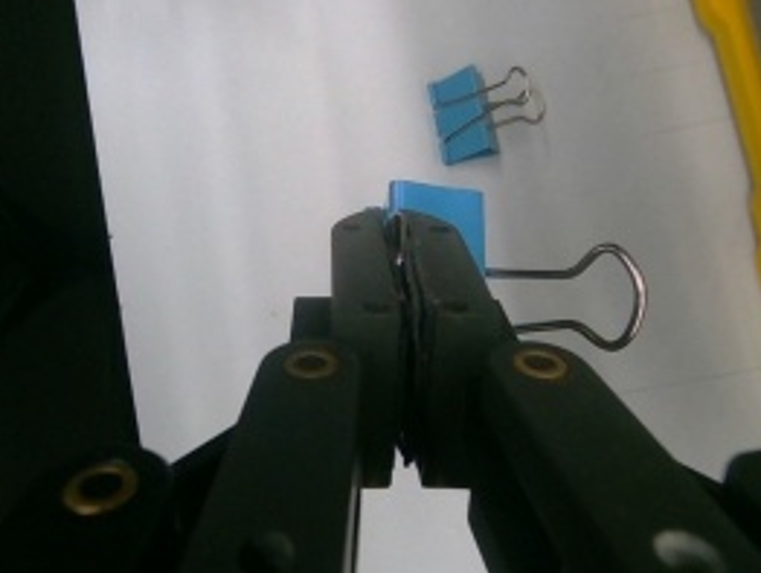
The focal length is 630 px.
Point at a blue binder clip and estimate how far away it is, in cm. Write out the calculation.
Pixel: (466, 126)
Endpoints: (436, 121), (535, 96)
Span in pixels = √((535 - 436)² + (121 - 96)²) = 102 px
Physical span ≈ 5.3 cm
Distance from the camera = focal length × physical span / span in pixels = 630 × 5.3 / 102 = 32.7 cm
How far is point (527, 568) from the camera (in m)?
0.065
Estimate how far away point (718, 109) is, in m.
0.308
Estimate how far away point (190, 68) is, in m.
0.333
